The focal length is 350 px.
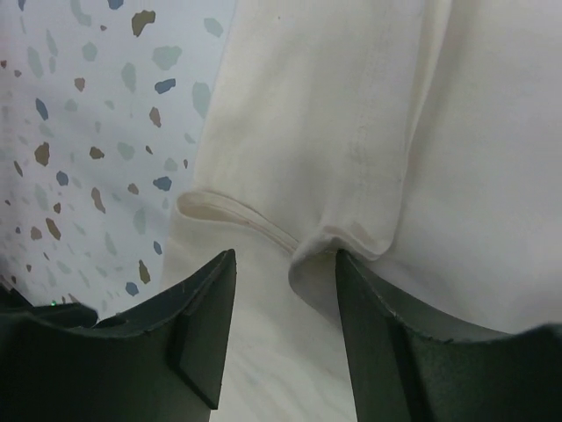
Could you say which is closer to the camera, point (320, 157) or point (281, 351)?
point (320, 157)

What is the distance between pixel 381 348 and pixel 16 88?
1.016 ft

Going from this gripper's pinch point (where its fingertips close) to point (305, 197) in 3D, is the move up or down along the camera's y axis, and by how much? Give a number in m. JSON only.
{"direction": "up", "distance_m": 0.027}

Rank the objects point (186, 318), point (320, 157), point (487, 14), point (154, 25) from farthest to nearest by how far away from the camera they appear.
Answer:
point (154, 25)
point (320, 157)
point (487, 14)
point (186, 318)

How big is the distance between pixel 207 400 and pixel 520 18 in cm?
15.3

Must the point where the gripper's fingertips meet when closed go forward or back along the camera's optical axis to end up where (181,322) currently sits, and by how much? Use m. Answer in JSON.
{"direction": "back", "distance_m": 0.074}

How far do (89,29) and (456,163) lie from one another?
21.4cm

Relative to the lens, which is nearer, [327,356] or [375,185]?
[375,185]

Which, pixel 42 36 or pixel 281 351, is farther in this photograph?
pixel 42 36

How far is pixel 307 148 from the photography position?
0.15m

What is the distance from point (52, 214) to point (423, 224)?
0.964ft

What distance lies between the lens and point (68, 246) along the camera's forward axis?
292 mm

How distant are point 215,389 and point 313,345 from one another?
0.09 metres

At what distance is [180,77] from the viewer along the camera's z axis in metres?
0.18

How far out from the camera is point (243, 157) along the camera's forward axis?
0.17 meters

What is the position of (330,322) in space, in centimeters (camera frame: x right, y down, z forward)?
(2.1, 5.3, 17.3)

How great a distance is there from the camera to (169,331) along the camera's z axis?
6.8 cm

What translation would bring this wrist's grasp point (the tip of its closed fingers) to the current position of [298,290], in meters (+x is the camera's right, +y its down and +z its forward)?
(0.007, 0.020, 0.027)

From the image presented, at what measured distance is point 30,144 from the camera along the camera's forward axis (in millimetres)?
269

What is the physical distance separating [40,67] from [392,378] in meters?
0.28

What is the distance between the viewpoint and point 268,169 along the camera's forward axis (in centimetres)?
16.7

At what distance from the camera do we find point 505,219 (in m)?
0.13

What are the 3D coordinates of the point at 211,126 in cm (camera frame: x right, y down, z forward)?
(-3.9, -4.6, 17.7)

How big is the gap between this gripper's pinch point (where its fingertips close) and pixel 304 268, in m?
0.02

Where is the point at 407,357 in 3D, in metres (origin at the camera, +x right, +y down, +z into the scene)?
(0.021, 0.025, 0.061)

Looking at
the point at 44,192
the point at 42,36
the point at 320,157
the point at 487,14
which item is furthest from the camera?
the point at 44,192

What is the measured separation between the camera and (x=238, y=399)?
230 millimetres
